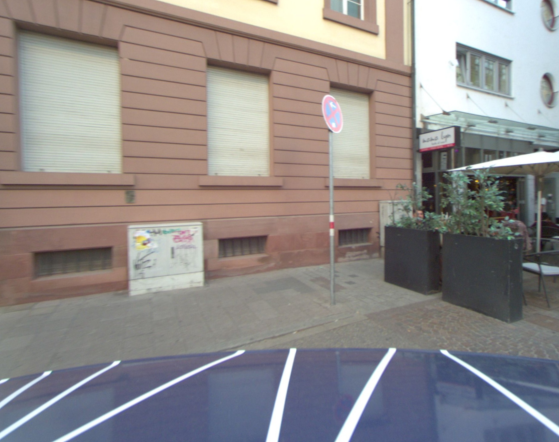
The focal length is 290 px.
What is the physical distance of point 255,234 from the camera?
580 centimetres

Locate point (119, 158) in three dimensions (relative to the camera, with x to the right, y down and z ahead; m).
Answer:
(-2.56, -1.02, 4.80)

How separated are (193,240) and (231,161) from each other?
5.79ft

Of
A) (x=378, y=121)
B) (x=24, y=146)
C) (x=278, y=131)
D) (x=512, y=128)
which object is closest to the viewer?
(x=24, y=146)

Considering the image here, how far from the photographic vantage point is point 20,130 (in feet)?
14.8

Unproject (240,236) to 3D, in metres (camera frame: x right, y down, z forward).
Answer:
(-0.73, 0.28, 5.68)

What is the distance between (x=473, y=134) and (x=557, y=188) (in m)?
5.98

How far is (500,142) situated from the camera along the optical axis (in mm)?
8969

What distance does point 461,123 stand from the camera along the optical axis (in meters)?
8.11

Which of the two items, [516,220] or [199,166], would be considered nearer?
[199,166]

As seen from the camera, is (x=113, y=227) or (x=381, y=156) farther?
(x=381, y=156)

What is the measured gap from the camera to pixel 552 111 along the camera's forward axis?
10077 millimetres

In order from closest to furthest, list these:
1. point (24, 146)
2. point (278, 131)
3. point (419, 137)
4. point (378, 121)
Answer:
point (24, 146) → point (278, 131) → point (378, 121) → point (419, 137)

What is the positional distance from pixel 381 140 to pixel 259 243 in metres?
3.88

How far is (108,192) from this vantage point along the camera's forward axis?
4.75m

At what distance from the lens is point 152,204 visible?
5.08 metres

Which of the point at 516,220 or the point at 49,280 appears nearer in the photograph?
the point at 49,280

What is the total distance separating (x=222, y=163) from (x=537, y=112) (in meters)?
11.4

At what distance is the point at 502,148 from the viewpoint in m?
9.12

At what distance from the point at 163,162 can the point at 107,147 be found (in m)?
0.90

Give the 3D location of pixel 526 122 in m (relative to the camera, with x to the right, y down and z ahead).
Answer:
(8.50, -3.38, 9.47)

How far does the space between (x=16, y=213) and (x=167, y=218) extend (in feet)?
6.52

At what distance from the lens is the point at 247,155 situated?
5.91 meters
